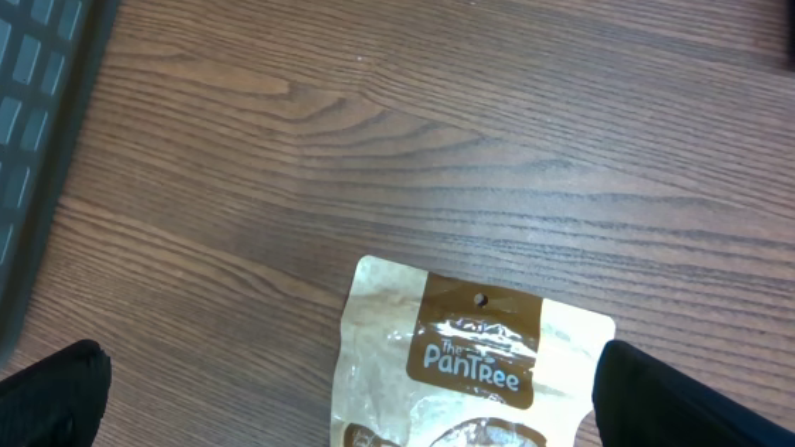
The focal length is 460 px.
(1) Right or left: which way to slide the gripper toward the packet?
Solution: Right.
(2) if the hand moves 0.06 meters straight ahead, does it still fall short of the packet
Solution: Yes.
